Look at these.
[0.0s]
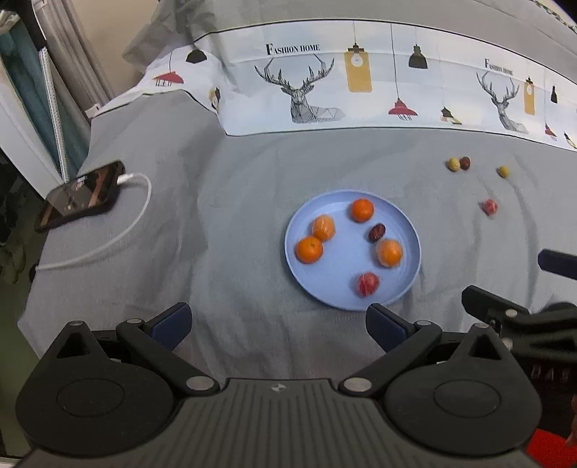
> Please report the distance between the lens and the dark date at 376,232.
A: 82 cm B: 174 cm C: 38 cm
C: 38 cm
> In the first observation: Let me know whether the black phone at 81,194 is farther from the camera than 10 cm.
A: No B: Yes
B: Yes
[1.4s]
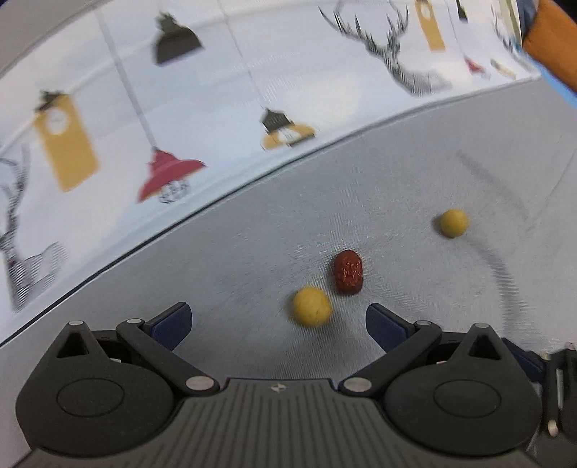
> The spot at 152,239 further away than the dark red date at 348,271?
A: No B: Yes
B: Yes
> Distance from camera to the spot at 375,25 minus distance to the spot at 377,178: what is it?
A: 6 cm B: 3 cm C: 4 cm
A: 6 cm
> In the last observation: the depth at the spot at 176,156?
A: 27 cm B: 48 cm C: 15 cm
A: 27 cm
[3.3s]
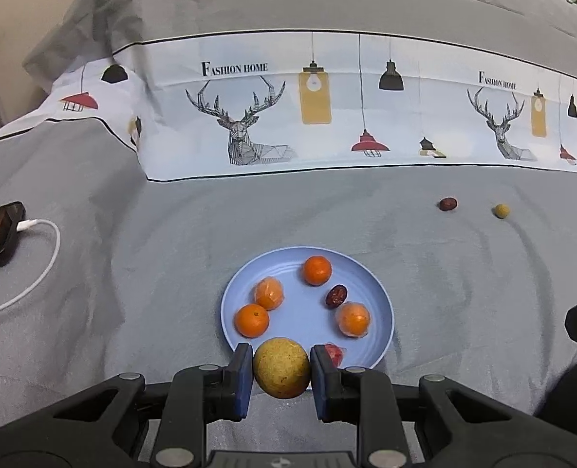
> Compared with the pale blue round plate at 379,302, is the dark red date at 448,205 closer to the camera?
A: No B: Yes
A: No
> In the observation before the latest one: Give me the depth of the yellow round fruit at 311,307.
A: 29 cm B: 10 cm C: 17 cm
C: 17 cm
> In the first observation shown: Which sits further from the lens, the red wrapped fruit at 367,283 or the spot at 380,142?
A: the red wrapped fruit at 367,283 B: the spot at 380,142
B: the spot at 380,142
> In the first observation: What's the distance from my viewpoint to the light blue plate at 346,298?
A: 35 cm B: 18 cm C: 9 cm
A: 35 cm
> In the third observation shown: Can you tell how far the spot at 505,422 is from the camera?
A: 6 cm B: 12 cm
A: 6 cm
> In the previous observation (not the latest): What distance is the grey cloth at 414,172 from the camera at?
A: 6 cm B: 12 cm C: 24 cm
C: 24 cm
